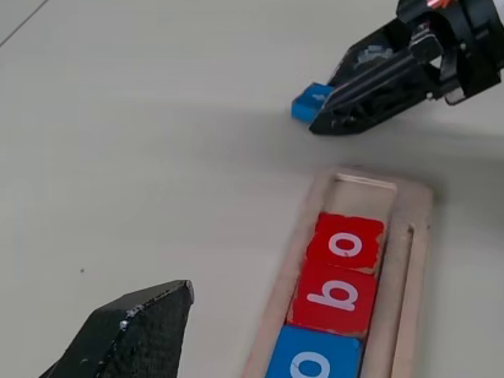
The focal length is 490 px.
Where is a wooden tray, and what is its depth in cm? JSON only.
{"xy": [402, 372], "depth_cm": 17.8}
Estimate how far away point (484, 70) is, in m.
0.226
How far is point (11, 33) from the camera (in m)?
0.319
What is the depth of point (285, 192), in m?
0.238
